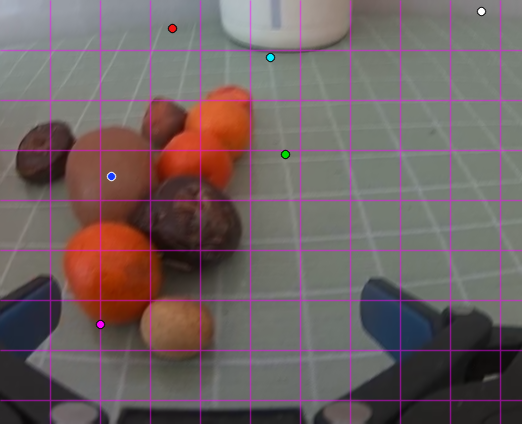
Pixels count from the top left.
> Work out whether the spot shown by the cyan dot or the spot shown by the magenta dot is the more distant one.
spot shown by the cyan dot
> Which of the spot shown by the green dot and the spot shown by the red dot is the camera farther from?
spot shown by the red dot
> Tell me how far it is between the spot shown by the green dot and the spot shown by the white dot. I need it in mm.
399
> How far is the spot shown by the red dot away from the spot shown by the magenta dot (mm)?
370
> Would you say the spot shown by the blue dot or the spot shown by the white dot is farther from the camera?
spot shown by the white dot
